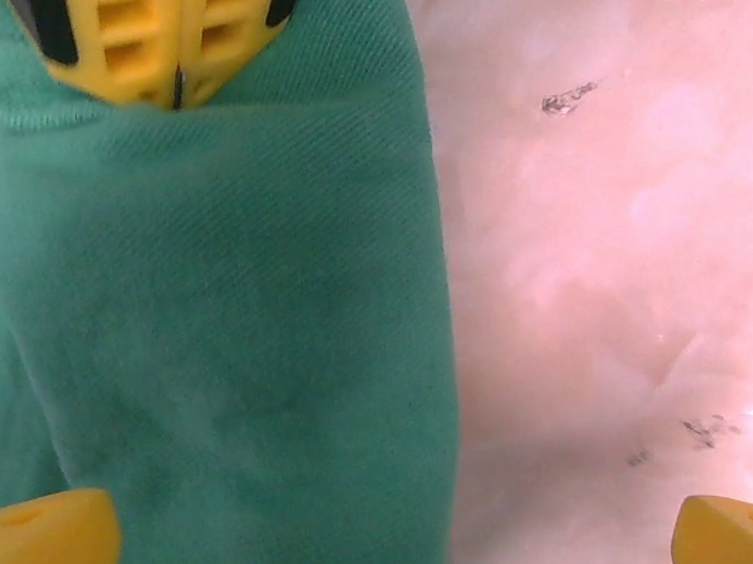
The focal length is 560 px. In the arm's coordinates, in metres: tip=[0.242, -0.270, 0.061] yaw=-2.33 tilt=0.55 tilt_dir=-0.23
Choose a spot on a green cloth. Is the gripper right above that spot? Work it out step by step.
Green cloth: pixel (297, 476)
Spot straight below the gripper: (434, 478)
Offset right in the picture ≈ -0.028 m
Offset up in the picture ≈ 0.001 m
Picture right, in the arm's axes = (cos(yaw), sin(yaw)) = (cos(-2.33), sin(-2.33)) = (-0.688, -0.725)
Picture up, in the arm's axes = (-sin(yaw), cos(yaw)) = (0.725, -0.688)
Move = offset right × picture right + offset up × picture up = -0.028 × (-0.688, -0.725) + 0.001 × (0.725, -0.688) = (0.020, 0.020) m
Goal = tip + move = (0.242, -0.270) + (0.020, 0.020) = (0.262, -0.250) m
Length of the move = √(0.020² + 0.020²) = 0.028 m
Lined up (within 0.02 m)? 0.028 ≥ 0.02, so no
